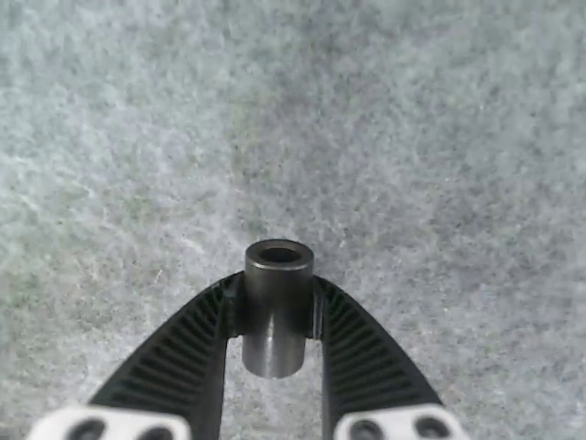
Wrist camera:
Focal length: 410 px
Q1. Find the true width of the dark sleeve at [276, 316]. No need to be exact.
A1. ~0.02 m

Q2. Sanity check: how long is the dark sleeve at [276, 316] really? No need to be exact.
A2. ~0.04 m

